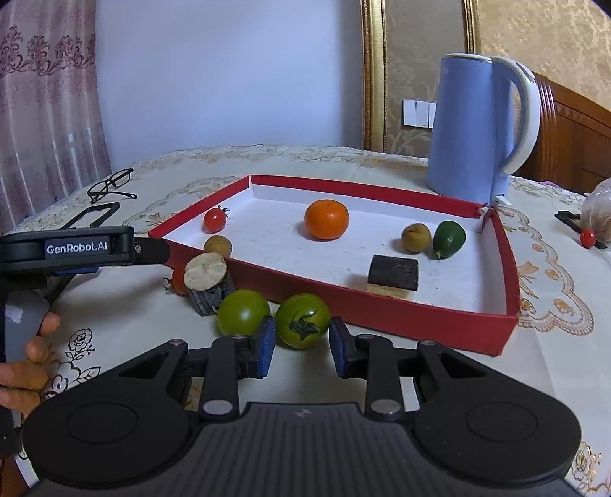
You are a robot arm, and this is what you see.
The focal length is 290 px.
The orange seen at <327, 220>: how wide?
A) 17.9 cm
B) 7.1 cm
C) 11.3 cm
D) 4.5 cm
D
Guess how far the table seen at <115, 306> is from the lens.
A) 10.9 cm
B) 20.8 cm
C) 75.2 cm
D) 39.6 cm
B
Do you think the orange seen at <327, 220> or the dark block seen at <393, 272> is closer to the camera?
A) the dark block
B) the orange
A
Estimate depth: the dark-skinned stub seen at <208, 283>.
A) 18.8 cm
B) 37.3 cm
A
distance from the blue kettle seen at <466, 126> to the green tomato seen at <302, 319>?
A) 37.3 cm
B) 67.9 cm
A
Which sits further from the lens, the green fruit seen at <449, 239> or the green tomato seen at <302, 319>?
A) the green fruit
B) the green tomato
A
